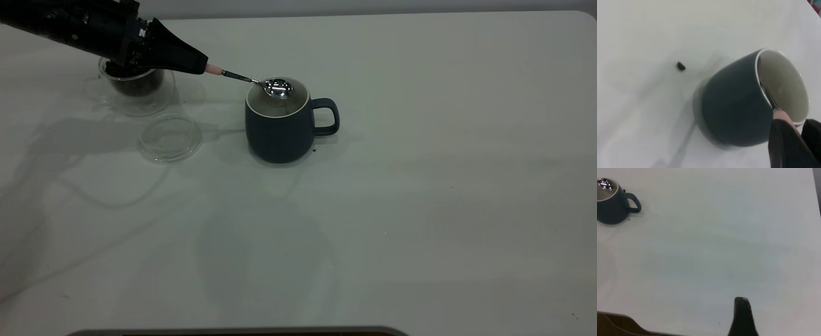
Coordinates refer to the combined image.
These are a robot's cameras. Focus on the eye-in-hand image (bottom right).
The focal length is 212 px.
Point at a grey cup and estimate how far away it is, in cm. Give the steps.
Pixel: (611, 210)
Opposite edges: (619, 184), (619, 223)
Span in pixels = 223 − 184 = 39 px
Physical span ≈ 9.9 cm
Depth = focal length × physical span / span in pixels = 212 × 9.9 / 39 = 53.8 cm
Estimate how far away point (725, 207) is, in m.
0.602
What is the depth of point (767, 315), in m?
0.455
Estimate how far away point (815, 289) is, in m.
0.486
